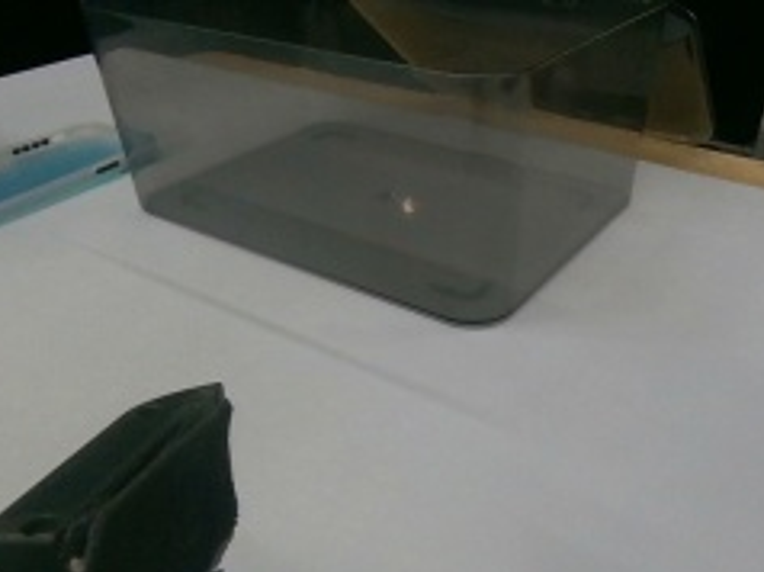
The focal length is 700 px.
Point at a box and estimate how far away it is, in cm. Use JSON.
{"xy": [390, 139], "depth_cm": 25.1}
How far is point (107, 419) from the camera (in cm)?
24.2
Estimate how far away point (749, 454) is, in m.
0.230
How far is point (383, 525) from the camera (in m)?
0.207
